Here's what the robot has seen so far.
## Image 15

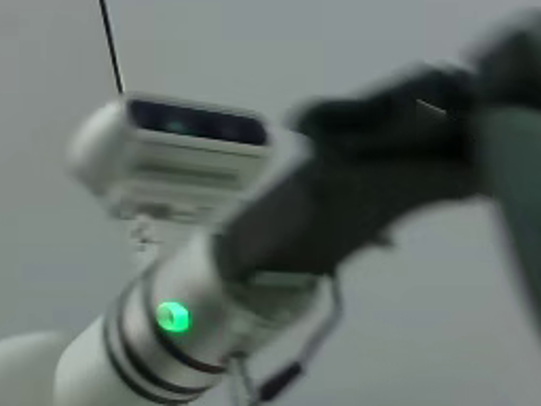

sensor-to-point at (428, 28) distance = 856 mm
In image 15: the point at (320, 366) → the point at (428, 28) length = 237 mm
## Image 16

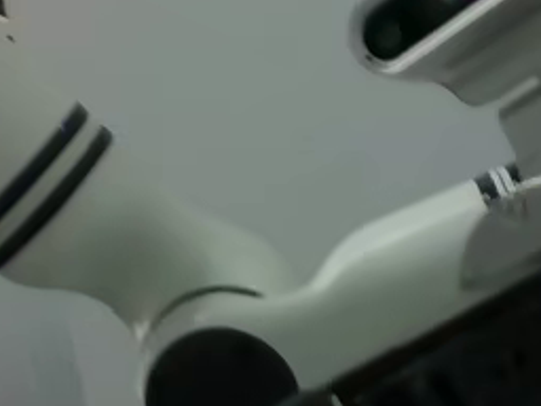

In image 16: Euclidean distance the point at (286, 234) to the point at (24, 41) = 202 mm
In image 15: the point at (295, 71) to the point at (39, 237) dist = 197 mm
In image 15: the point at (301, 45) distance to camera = 836 mm
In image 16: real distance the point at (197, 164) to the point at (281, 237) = 68 mm
